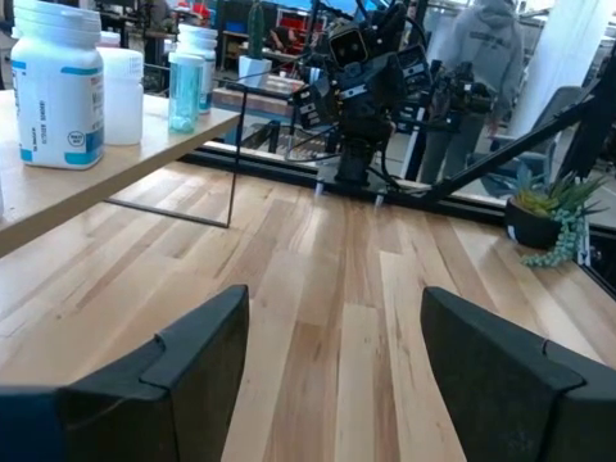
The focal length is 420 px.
What is the depth value of the surface at (229, 390)? 8.6 cm
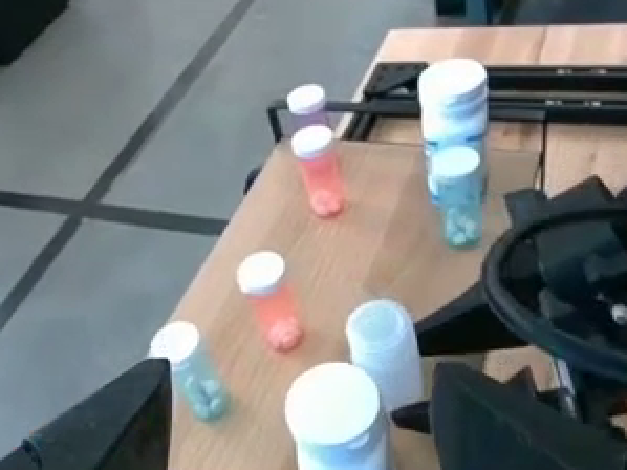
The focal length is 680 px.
What is the depth value of the surface at (363, 334)? 32.3 cm
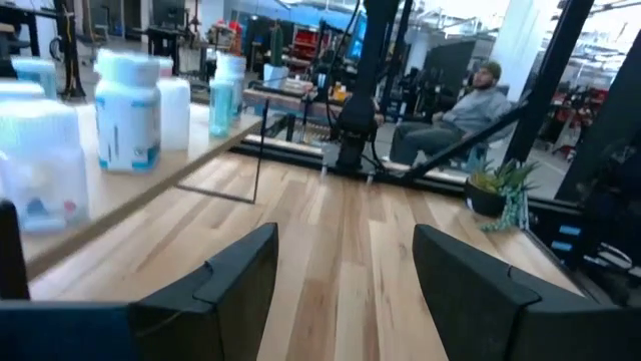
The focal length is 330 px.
What is the depth value of the surface at (312, 256)? 43.9 cm
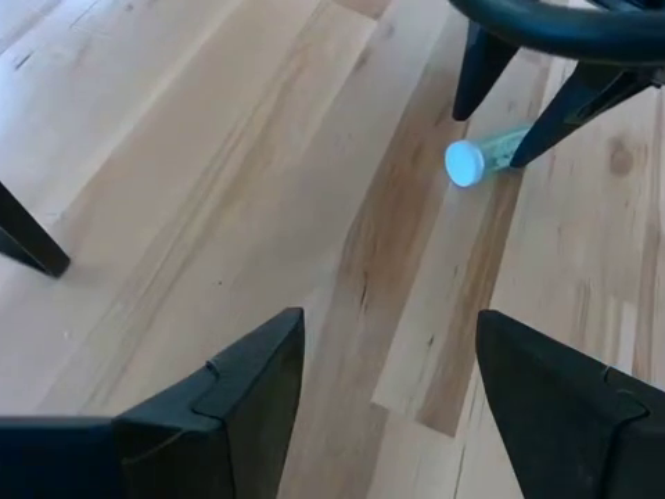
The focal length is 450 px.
What is the depth value of the surface at (468, 284)? 24.5 cm
